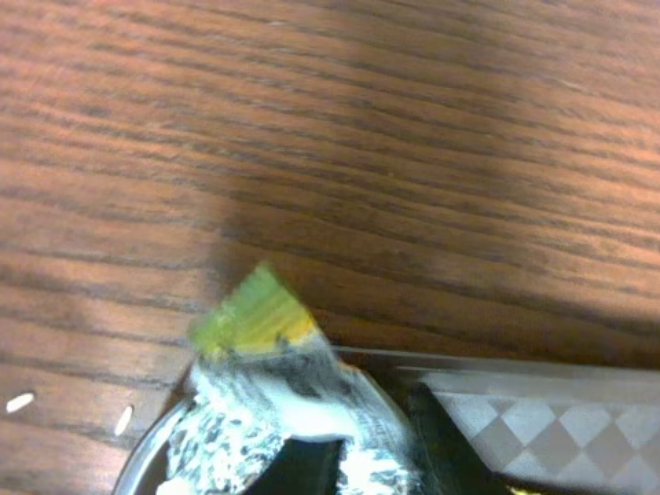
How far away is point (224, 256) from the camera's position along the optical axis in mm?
124

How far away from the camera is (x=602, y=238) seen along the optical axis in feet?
0.415

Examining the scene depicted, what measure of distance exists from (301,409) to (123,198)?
0.079 metres

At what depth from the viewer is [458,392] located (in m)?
0.124

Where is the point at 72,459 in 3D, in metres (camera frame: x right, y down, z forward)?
(-0.067, 0.056, 0.123)

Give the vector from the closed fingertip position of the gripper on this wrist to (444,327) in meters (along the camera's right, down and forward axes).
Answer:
(0.024, -0.011, 0.031)

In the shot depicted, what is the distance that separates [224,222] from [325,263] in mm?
29

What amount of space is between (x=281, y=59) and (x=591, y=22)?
94mm

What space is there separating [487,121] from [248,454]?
109 millimetres

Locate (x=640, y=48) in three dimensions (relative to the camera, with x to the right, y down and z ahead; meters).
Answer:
(0.095, -0.061, 0.127)

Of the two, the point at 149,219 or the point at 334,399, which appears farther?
the point at 149,219

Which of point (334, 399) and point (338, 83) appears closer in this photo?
point (334, 399)

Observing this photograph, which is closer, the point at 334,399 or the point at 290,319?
the point at 334,399

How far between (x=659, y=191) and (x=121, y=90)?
0.519 feet

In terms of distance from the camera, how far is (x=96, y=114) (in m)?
0.124

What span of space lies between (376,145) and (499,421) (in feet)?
0.285

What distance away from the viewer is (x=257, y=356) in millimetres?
97

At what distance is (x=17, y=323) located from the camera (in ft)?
0.404

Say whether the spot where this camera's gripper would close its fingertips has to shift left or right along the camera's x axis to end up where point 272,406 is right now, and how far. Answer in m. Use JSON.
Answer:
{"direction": "left", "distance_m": 0.019}

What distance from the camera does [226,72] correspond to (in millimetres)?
125

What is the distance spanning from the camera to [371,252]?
12.5 cm

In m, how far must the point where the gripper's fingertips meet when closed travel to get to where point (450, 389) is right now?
0.039

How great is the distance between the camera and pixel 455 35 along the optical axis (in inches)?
4.95

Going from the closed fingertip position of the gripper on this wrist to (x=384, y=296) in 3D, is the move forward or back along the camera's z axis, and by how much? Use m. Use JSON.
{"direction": "forward", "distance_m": 0.031}

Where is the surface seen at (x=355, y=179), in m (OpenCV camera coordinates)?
(0.007, -0.019, 0.125)
